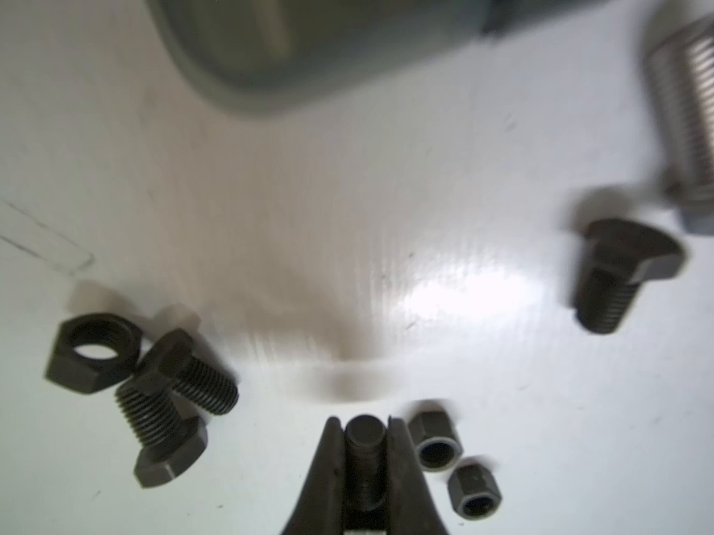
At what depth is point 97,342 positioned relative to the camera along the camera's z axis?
102mm

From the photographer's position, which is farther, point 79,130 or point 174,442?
point 174,442

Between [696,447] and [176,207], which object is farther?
[696,447]

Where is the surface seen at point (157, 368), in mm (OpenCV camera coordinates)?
(-60, 29, 92)

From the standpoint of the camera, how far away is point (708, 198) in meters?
0.076

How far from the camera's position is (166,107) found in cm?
7.9

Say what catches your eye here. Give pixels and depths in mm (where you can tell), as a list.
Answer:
- short black screw (364, 458): 81 mm
- black nut (92, 347)
- silver screw (704, 110): 71 mm

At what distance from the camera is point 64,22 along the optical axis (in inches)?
2.83

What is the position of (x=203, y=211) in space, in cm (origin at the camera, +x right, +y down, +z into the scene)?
(-4.5, -1.5, 8.9)

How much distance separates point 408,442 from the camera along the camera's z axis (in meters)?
0.081

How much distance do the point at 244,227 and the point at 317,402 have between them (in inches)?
2.82

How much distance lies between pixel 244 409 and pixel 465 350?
90mm

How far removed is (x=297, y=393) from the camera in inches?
4.71

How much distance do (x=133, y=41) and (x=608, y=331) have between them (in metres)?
0.153

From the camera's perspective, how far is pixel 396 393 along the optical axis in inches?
4.70

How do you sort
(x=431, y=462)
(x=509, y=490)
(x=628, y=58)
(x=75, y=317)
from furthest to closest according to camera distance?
(x=509, y=490)
(x=431, y=462)
(x=75, y=317)
(x=628, y=58)

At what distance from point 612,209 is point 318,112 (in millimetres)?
92

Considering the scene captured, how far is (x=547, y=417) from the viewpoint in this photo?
12.4 cm
